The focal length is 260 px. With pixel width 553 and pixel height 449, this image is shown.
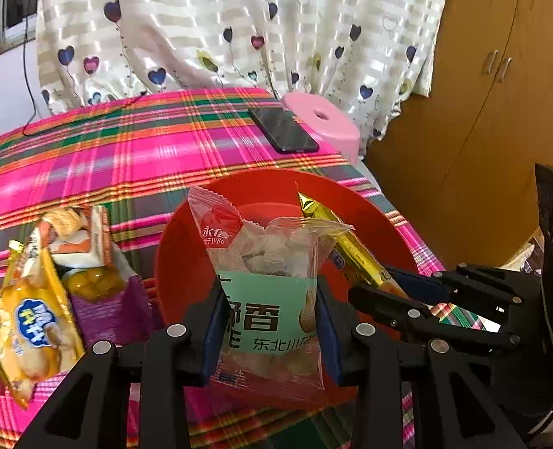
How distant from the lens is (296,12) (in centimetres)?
51.5

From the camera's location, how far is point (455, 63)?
58.8 cm

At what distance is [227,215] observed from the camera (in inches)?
4.46

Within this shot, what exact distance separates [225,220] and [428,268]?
0.906ft

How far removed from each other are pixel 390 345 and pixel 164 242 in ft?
0.524

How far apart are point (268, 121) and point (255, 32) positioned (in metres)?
0.377

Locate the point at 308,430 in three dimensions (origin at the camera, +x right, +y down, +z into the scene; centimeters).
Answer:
(2.5, 15.6, 14.6)

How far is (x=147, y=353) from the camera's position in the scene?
62 mm

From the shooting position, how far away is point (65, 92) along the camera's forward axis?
393 millimetres

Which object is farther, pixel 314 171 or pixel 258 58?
pixel 258 58

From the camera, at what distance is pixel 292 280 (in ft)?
0.305

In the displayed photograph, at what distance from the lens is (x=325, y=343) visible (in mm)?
84

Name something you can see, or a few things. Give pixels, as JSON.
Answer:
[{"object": "wooden cabinet", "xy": [489, 105]}]

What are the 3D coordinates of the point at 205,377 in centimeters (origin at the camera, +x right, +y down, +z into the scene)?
(-2.1, 4.7, 6.5)

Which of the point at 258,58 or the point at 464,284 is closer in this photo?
the point at 464,284

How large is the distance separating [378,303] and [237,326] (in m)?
0.086

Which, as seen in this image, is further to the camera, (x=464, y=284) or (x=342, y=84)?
(x=342, y=84)

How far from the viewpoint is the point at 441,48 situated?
0.606 m
